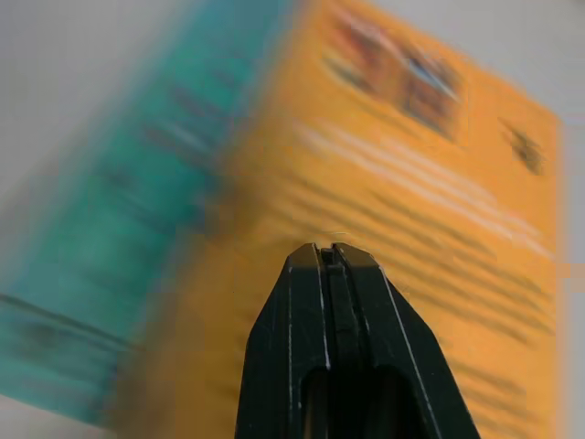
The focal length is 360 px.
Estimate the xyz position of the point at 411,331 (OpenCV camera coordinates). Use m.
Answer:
(0.022, 0.020, 0.063)

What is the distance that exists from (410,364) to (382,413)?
0.033ft

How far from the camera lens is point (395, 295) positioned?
0.07 meters

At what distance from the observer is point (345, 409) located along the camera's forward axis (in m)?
0.06

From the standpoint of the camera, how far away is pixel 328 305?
6.8cm

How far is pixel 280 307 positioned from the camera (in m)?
0.07

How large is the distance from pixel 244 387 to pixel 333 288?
0.98 inches

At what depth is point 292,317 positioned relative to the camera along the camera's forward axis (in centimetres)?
6.4

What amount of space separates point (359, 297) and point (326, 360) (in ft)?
0.05

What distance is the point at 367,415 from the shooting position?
0.199 ft

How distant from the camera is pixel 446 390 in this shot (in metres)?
0.06

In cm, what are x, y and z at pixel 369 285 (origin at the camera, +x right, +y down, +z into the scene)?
(1.6, 1.3, 7.0)

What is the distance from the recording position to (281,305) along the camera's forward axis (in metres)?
0.07

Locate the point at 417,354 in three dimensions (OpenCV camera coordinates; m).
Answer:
(0.022, 0.022, 0.059)

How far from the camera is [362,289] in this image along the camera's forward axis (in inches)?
2.71
